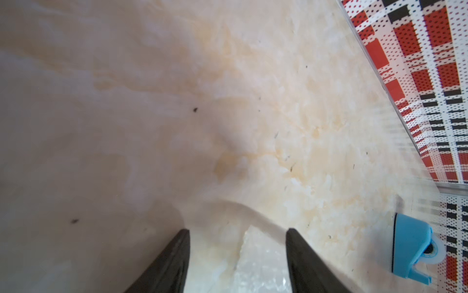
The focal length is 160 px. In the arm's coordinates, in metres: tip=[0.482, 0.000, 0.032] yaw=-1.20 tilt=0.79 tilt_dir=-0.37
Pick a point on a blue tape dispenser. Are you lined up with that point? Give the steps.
Blue tape dispenser: at (410, 248)
Going straight down, the gripper lands at: (220, 227)
Offset right in the image ≈ 0.358 m
Offset up in the image ≈ -0.104 m
Image right, in the arm's axes = (cos(yaw), sin(yaw)) = (cos(-1.20), sin(-1.20)) = (0.362, -0.932)
Image up, in the arm's axes = (-sin(yaw), cos(yaw)) = (0.932, 0.362)
Move = offset right × image right + offset up × image up = 0.358 × (0.362, -0.932) + (-0.104) × (0.932, 0.362) = (0.033, -0.371) m
Goal = tip + move = (0.482, 0.000) + (0.033, -0.371) = (0.515, -0.371) m
Length of the move = √(0.033² + (-0.371)²) = 0.372 m
Lined up (within 0.02 m)? 0.372 ≥ 0.02, so no
